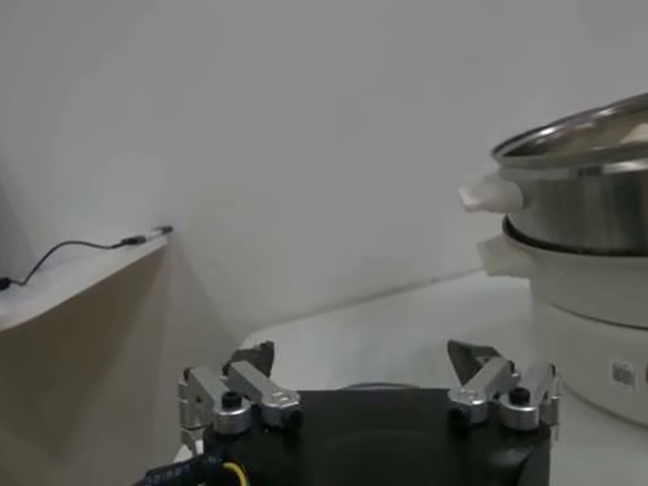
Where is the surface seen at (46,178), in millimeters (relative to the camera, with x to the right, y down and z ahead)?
(-473, -109, 752)

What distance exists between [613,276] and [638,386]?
8.4 cm

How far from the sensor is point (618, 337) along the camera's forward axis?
0.296 m

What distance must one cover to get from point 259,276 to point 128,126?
12.79 inches

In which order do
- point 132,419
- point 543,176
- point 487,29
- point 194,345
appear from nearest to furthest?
1. point 543,176
2. point 487,29
3. point 194,345
4. point 132,419

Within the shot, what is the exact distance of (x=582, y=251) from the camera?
0.292 m

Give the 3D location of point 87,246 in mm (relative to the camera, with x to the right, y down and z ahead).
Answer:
(-409, 6, 762)

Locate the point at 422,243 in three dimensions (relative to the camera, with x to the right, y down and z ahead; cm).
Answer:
(16.6, 0.1, 71.9)

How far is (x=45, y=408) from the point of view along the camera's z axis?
0.880 m

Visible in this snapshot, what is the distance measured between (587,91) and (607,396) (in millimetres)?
491

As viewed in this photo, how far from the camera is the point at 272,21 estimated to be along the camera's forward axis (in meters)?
0.650

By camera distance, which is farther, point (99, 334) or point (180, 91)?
point (99, 334)

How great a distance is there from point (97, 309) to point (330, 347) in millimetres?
467

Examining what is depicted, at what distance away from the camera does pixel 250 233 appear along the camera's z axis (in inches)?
29.14

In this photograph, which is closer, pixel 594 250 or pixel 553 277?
pixel 594 250

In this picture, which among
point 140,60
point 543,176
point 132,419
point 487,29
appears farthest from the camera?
point 132,419

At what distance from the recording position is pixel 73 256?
75.5cm

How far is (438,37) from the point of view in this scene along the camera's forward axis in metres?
0.631

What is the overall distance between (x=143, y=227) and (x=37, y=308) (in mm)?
311

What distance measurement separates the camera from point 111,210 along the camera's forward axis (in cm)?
75.4

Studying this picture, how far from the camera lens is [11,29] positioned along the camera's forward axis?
27.37 inches

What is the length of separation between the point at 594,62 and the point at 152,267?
776 mm

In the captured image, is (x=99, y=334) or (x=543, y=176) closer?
(x=543, y=176)
